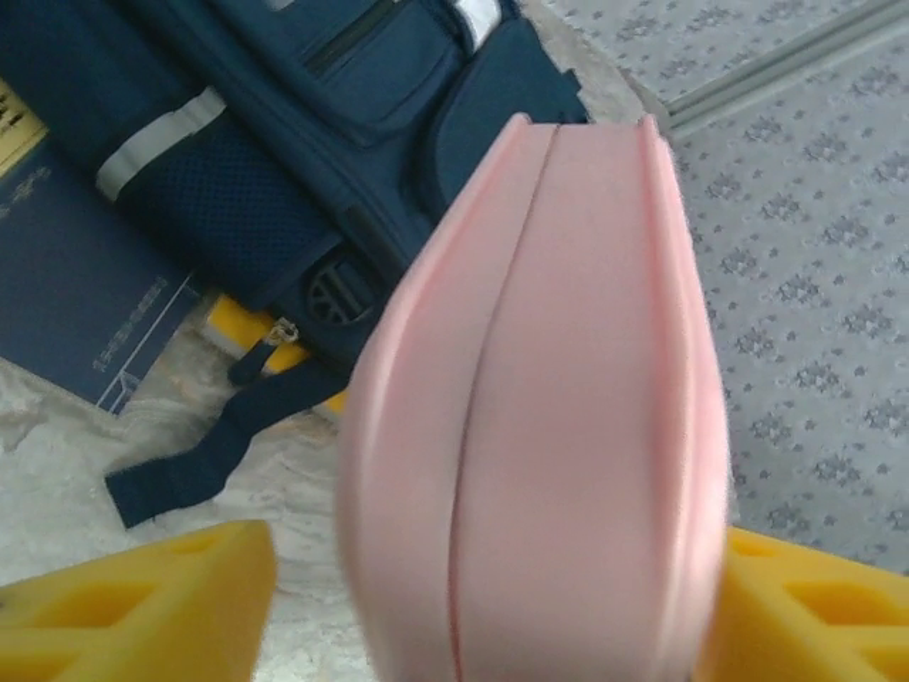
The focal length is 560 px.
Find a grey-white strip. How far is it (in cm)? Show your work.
Pixel: (175, 127)
Opposite edges: (98, 188), (216, 92)
Size in pixels = sqrt((216 - 98)^2 + (188 - 92)^2) = 152 px
Real size: about 6.2 cm
Depth = focal length * real size / size in pixels = 560 * 6.2 / 152 = 22.8 cm
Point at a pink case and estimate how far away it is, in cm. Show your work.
Pixel: (534, 453)
Opposite edges: (348, 399), (722, 399)
Size in pixels = 722 - 348 = 374 px
Real size: about 4.7 cm
Depth = focal length * real size / size in pixels = 560 * 4.7 / 374 = 7.0 cm
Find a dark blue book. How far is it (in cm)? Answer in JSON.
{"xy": [93, 301], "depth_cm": 23.3}
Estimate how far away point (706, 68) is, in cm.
76.7
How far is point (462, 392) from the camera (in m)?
0.070
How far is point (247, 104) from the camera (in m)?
0.225
